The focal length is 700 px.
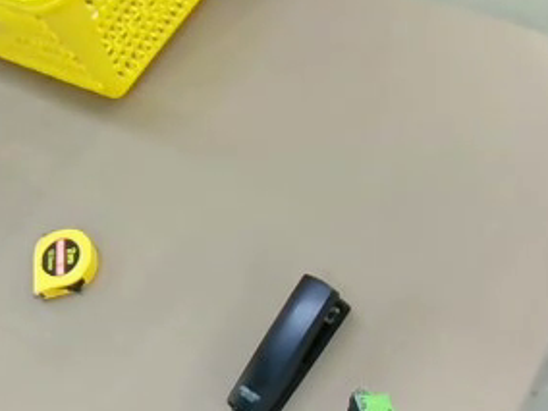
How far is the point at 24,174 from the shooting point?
69.6cm

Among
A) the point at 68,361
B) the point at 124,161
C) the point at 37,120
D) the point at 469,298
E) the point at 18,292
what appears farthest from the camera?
the point at 37,120

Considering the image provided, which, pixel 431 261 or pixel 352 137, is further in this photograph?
pixel 352 137

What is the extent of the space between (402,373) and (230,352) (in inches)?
5.43

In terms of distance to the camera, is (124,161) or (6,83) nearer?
(124,161)

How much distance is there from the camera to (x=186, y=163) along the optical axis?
0.660 m

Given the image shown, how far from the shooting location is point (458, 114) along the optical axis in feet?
2.046

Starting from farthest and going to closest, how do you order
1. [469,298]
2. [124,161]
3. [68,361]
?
[124,161] > [68,361] > [469,298]

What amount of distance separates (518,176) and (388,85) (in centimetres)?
15.3

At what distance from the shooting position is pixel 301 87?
677mm

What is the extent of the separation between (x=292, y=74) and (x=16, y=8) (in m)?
0.273

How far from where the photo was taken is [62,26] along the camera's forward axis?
585mm

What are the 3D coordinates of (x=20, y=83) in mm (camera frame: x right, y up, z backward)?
(-292, 143, -769)

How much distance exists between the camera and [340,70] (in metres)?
0.677

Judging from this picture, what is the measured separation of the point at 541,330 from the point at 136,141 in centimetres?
41.8

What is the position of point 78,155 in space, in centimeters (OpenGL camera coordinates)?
(-19.8, 5.1, -69.3)

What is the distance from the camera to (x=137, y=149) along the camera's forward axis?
2.231 feet

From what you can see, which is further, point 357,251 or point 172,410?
point 357,251

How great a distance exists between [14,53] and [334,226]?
0.408 metres

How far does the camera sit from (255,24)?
0.732 meters

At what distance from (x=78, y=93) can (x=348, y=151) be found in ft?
1.015

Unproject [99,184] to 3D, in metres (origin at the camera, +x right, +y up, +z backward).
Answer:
(-0.169, 0.021, -0.668)

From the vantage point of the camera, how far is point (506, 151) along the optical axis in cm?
59.5
